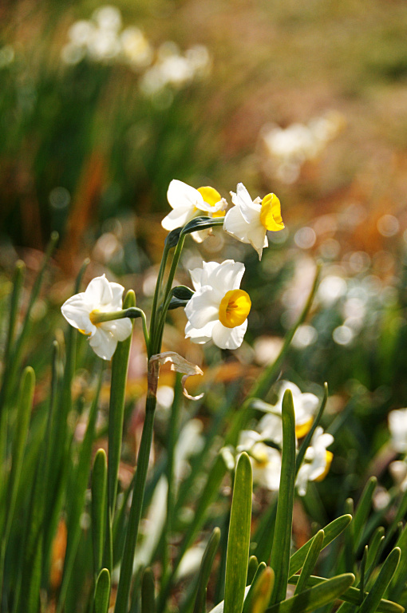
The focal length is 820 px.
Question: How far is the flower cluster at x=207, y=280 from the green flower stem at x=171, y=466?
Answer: 0.144 m

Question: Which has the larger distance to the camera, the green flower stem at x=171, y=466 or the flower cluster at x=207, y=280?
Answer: the green flower stem

